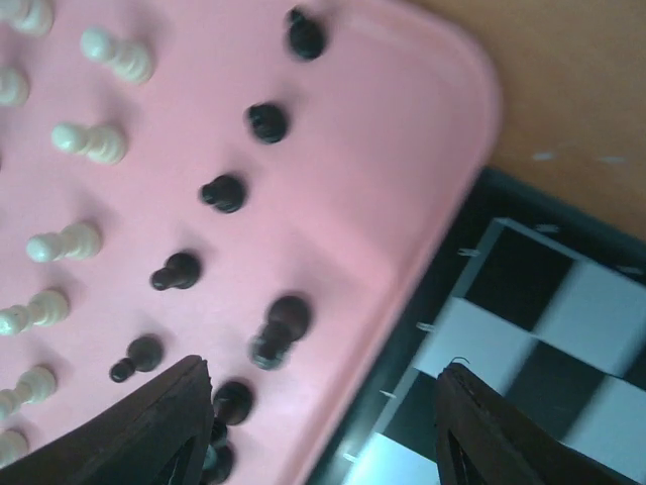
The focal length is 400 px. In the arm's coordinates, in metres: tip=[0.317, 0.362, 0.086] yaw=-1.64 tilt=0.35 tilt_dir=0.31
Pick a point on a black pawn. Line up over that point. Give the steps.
Black pawn: pixel (180, 273)
Spot straight below the gripper: (351, 303)
Offset right in the image ≈ -0.069 m
Offset up in the image ≈ 0.012 m
Image right, in the arm's axes = (cos(yaw), sin(yaw)) = (cos(-1.64), sin(-1.64)) = (-0.069, -0.998)
Image up, in the arm's axes = (-sin(yaw), cos(yaw)) = (0.998, -0.069)
Move = offset right × image right + offset up × image up = -0.069 × (-0.069, -0.998) + 0.012 × (0.998, -0.069) = (0.017, 0.068) m
Goal = tip + move = (0.317, 0.362) + (0.017, 0.068) = (0.334, 0.430) m
Length of the move = √(0.017² + 0.068²) = 0.070 m
Lined up to begin with (within 0.02 m)? 0.070 ≥ 0.02, so no
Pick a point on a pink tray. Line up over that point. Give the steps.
Pink tray: pixel (355, 199)
Spot straight below the gripper: (351, 303)
Offset right in the image ≈ 0.001 m
Offset up in the image ≈ 0.043 m
Image right, in the arm's axes = (cos(yaw), sin(yaw)) = (cos(-1.64), sin(-1.64)) = (-0.069, -0.998)
Image up, in the arm's axes = (-sin(yaw), cos(yaw)) = (0.998, -0.069)
Move = offset right × image right + offset up × image up = 0.001 × (-0.069, -0.998) + 0.043 × (0.998, -0.069) = (0.043, -0.004) m
Goal = tip + move = (0.317, 0.362) + (0.043, -0.004) = (0.360, 0.358) m
Length of the move = √(0.043² + (-0.004)²) = 0.043 m
Lined up to begin with (within 0.02 m)? 0.043 ≥ 0.02, so no
